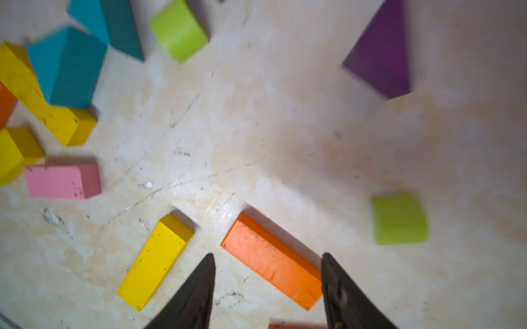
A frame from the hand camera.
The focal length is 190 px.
Prompt: Turn the picture a quarter turn counterclockwise: would the purple triangle be below or above the shorter pink bar?
Response: above

Prompt: If a horizontal line sweeps down the photo from its top edge, which would it touch first, the orange block at x=268, y=256 or the purple triangle?
Response: the purple triangle

Prompt: To bring the orange block at x=268, y=256 toward the lime-green block at x=178, y=31, should the gripper drag it rightward in the image?
Response: no

Prompt: If you read the photo like a line of Hebrew text, does the shorter pink bar come before or after the middle?
Response: after

Prompt: Suppose the gripper picks items starting from the bottom of the frame and working up. Which of the shorter pink bar or the orange block at x=268, y=256 does it pick first?
Response: the orange block

Prompt: If one person said the purple triangle is left of the lime-green block at x=178, y=31 and another said the lime-green block at x=178, y=31 is left of the purple triangle, which claim would be right, the second claim or the first claim?
Response: the second claim

